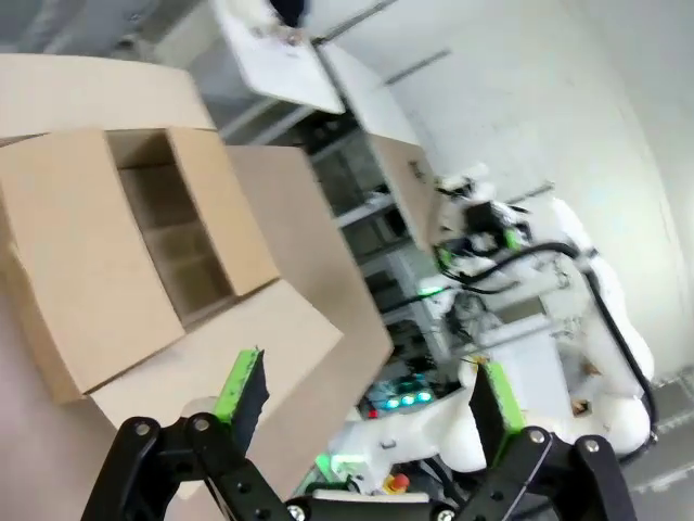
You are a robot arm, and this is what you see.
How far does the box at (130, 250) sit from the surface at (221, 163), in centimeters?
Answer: 23 cm
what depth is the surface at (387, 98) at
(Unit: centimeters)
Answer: 223 cm
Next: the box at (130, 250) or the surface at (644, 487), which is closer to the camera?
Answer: the box at (130, 250)
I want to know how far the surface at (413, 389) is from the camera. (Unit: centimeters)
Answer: 215 cm
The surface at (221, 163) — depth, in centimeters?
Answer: 54 cm
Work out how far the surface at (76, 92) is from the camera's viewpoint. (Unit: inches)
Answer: 14 in
